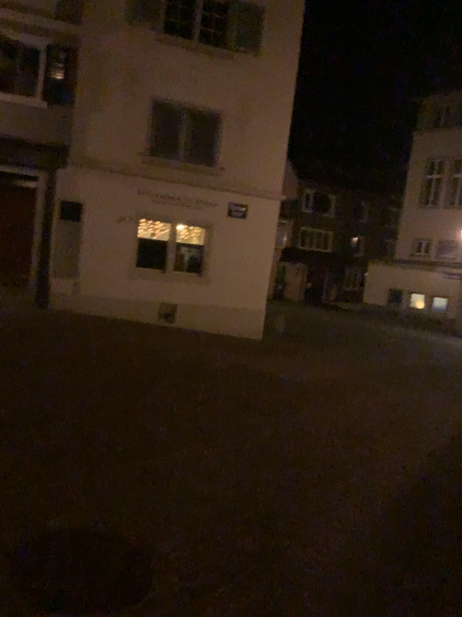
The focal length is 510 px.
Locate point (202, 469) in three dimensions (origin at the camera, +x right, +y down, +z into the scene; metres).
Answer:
(-0.23, 1.36, 4.17)

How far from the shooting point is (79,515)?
3113 millimetres

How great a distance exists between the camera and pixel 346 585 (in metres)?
2.99

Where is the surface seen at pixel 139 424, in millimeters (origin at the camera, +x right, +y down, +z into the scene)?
(-859, 1159, 4879)

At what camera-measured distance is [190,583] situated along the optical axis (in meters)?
2.70

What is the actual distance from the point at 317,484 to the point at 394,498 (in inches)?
26.3

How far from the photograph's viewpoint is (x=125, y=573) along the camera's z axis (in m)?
2.66

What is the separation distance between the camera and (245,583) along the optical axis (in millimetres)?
2791

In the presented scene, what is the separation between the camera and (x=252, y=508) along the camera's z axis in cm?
369

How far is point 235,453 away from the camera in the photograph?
468 centimetres

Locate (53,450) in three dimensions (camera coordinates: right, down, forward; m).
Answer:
(-1.36, 1.14, 3.95)

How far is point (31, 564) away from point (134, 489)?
1067 millimetres

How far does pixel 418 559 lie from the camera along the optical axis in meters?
3.41

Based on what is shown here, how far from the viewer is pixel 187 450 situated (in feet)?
14.8
